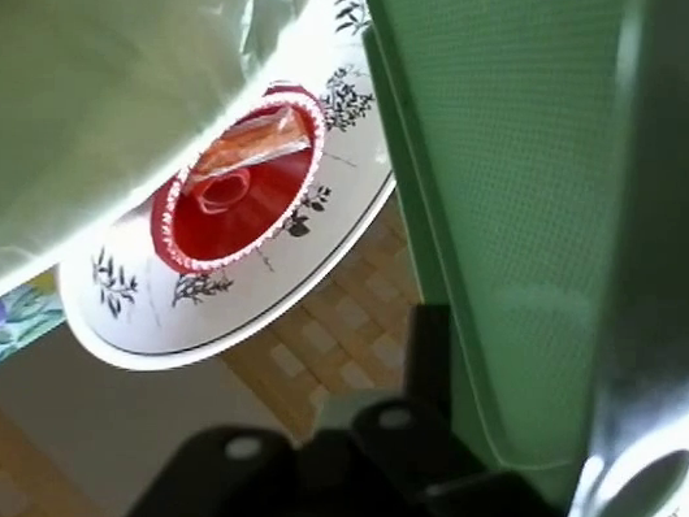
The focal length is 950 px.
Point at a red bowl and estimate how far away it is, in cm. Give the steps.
Location: (215, 217)
Opposite edges: (162, 260), (323, 116)
Span in pixels = sqrt((323 - 162)^2 + (260 - 116)^2) = 216 px
Physical span ≈ 14.3 cm
Depth = focal length * physical span / span in pixels = 950 * 14.3 / 216 = 62.9 cm
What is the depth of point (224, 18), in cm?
29.0
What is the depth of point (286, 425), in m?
1.031
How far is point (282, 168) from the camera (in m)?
0.670
